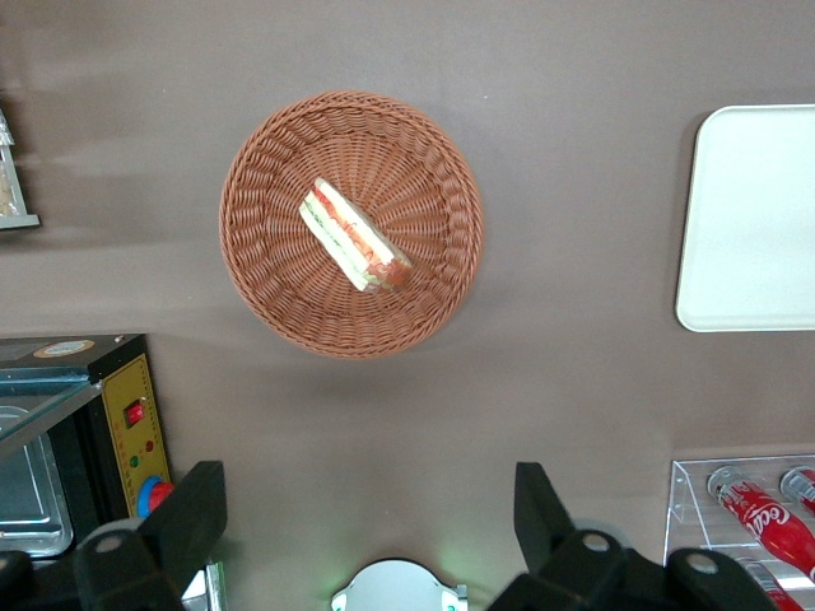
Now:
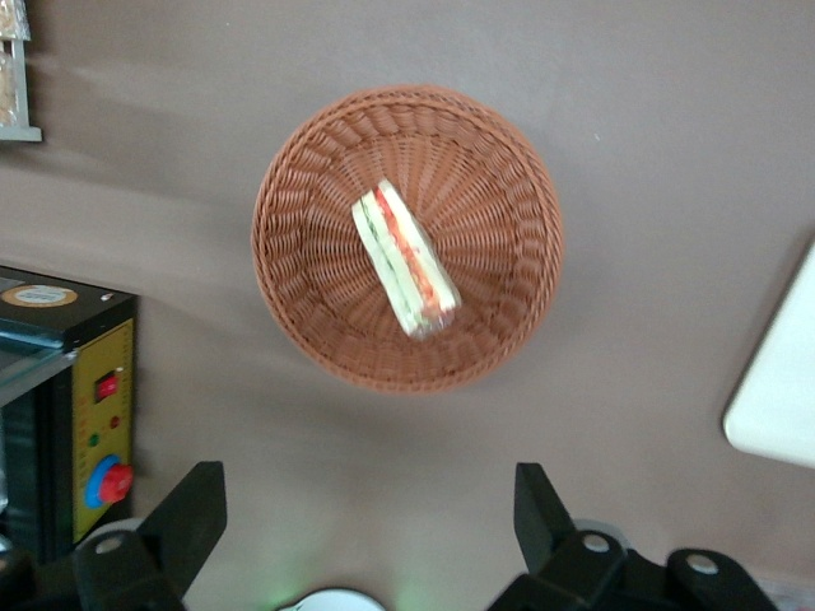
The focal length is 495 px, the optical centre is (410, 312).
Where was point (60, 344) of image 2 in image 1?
[87, 377]
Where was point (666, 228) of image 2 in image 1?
[568, 156]
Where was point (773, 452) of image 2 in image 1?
[730, 329]
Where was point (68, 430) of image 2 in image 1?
[109, 452]
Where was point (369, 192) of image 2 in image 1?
[310, 192]
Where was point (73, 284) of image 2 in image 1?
[90, 336]
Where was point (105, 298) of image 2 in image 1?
[117, 340]
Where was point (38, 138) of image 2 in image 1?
[37, 222]
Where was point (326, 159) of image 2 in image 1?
[268, 175]
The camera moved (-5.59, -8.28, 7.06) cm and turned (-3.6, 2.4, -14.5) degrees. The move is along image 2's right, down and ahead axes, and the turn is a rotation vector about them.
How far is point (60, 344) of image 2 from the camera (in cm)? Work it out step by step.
Same point in image 1: (87, 377)
Lens distortion: small
Without the rotation = (87, 377) rotated by (3.6, -2.4, 14.5) degrees = (55, 260)
Parallax in y = 260 - 344 = -84 px
Pixels from centre = 260 - 312 = -52 px
Depth = (focal length * move down - pixels from centre * move ahead) / parallax = (495 * (-8.28) - (-52) * 7.06) / (-84) = (-4098.6 - (-367.12)) / (-84) = -3731.48 / (-84) = 44.4 cm
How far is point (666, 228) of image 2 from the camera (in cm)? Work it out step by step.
Same point in image 1: (568, 156)
Lens distortion: small
Without the rotation = (568, 156) rotated by (3.6, -2.4, 14.5) degrees = (586, 167)
Parallax in x = 586 - 666 = -80 px
Pixels from centre = 586 - 410 = 176 px
Depth = (focal length * move right - pixels from centre * move ahead) / parallax = (495 * (-5.59) - 176 * 7.06) / (-80) = (-2767.05 - 1242.56) / (-80) = -4009.61 / (-80) = 50.1 cm
